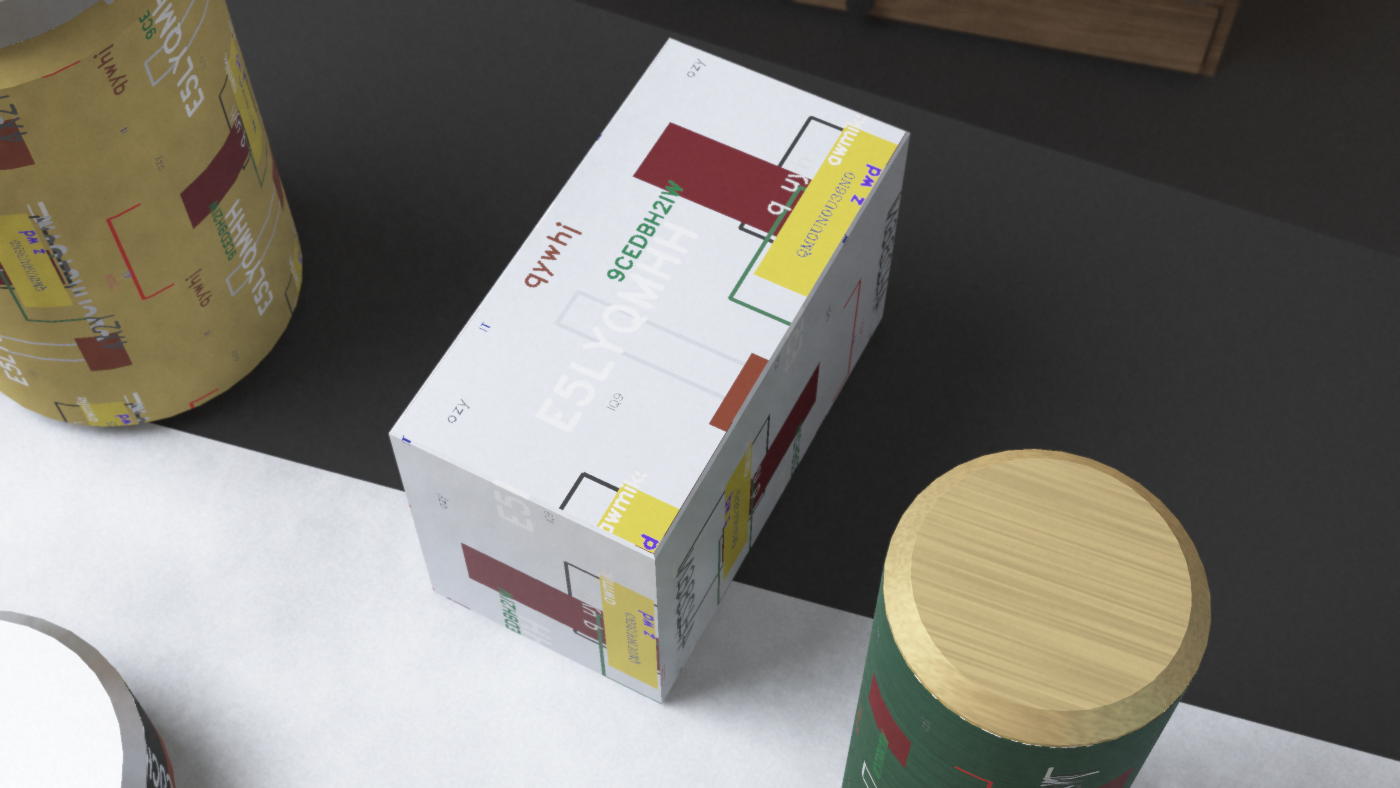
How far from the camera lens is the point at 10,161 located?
0.373 meters

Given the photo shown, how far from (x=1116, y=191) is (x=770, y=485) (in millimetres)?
142

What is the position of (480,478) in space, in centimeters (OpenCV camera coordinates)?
(-4.4, 1.7, 37.4)

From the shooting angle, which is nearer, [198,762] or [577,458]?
[577,458]

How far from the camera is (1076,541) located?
30.0cm

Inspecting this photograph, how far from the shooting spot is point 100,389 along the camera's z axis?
446mm

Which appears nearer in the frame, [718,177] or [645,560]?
[645,560]

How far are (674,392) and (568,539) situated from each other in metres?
0.037

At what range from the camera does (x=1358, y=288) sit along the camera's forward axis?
0.491 m

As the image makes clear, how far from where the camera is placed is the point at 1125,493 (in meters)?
0.305

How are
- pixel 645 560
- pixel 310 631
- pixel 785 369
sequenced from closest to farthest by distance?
pixel 645 560 < pixel 785 369 < pixel 310 631

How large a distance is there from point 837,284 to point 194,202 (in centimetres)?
14.5

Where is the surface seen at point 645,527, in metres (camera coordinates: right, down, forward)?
(-0.011, 0.026, 0.367)

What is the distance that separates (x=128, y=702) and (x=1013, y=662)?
20.2 cm

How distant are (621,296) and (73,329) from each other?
13.0 centimetres

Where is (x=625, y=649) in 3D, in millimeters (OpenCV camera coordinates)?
(-17, 57, 411)

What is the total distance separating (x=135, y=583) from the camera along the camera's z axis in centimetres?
44.4

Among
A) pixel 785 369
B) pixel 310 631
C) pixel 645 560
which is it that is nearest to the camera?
pixel 645 560

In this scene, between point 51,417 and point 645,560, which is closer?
point 645,560

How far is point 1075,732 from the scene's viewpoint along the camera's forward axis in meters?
0.286

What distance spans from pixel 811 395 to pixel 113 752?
17.5 cm

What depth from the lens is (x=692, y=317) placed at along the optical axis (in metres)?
0.393

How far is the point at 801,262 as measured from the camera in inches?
15.77
